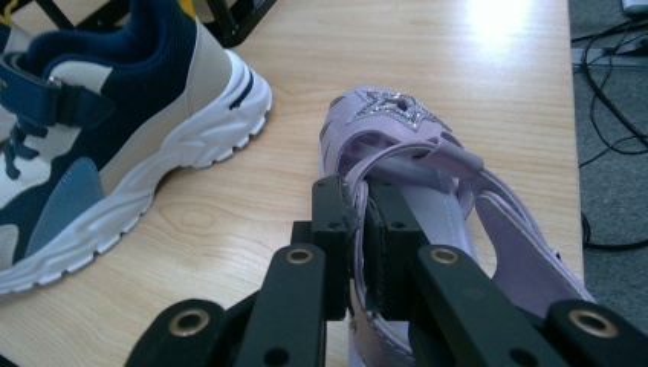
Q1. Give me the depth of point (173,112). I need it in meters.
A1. Roughly 0.199 m

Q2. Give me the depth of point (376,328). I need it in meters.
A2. Roughly 0.081 m

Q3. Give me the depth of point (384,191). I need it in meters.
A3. Roughly 0.096 m

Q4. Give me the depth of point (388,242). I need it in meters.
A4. Roughly 0.076 m

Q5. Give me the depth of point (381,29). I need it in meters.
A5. Roughly 0.294 m

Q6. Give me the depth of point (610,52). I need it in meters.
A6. Roughly 1.059 m

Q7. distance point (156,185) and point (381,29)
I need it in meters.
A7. Roughly 0.226 m

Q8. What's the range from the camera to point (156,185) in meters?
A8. Roughly 0.233 m

